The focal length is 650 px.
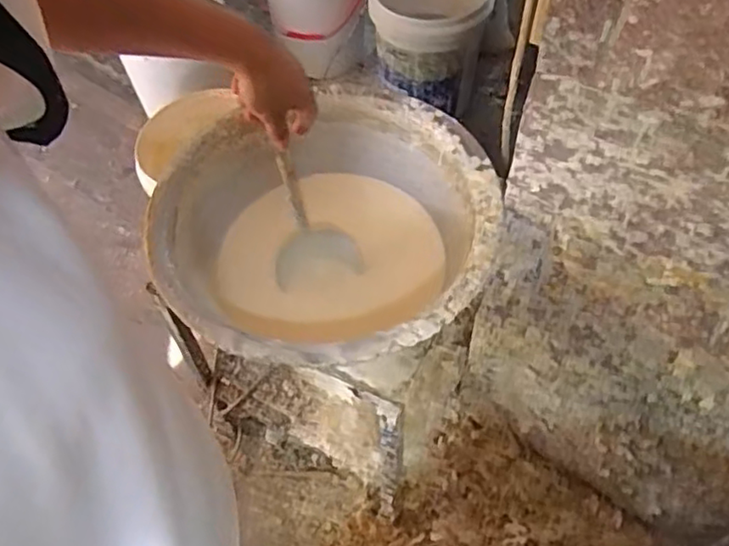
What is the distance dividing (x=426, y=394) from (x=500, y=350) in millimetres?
232

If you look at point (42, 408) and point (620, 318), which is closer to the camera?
point (42, 408)

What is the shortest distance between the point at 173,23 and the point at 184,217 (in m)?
0.408

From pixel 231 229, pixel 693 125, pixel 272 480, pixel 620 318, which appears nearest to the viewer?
pixel 693 125

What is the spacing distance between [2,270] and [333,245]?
0.649 meters

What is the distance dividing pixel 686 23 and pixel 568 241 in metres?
0.296

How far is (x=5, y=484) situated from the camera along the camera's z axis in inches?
8.67

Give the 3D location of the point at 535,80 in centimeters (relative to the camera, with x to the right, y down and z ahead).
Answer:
(16.2, -18.2, 62.1)

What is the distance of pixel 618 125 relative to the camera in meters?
0.599

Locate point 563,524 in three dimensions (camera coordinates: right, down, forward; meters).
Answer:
(0.335, 0.424, 1.113)

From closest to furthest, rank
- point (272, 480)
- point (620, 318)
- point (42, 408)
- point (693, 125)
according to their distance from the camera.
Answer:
point (42, 408) → point (693, 125) → point (620, 318) → point (272, 480)

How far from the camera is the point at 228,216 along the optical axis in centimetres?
86.3

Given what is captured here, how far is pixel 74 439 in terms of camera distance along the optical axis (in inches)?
9.70

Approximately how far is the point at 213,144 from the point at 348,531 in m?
0.745

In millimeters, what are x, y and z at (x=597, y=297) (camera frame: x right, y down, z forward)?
(276, 29, 784)

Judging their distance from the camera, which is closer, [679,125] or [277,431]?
[679,125]

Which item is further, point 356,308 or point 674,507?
point 674,507

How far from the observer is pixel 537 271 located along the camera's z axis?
2.685 ft

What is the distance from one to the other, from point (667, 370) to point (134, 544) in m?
0.679

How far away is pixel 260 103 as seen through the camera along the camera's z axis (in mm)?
527

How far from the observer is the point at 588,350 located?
2.858 ft

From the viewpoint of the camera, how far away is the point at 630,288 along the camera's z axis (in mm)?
744

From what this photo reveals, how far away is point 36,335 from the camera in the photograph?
0.228 m
